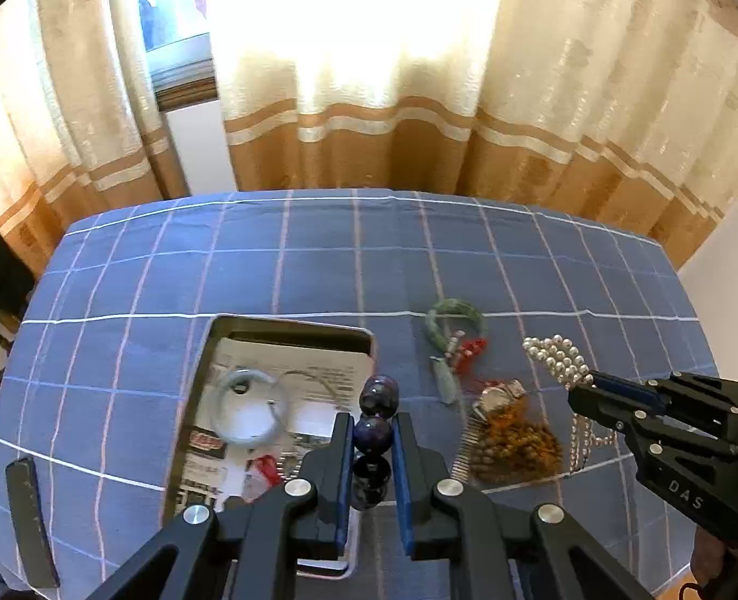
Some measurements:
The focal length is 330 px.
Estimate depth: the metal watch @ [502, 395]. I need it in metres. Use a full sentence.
Along the camera's viewing axis, the metal watch @ [502, 395] is 0.294 m out.

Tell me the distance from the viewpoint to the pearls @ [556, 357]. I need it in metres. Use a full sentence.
Relative to the camera, the pearls @ [556, 357] sits at a depth of 0.175 m.

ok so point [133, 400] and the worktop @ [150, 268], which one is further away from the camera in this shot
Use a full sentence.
In this photo, of point [133, 400] and the worktop @ [150, 268], the more distant one is the worktop @ [150, 268].

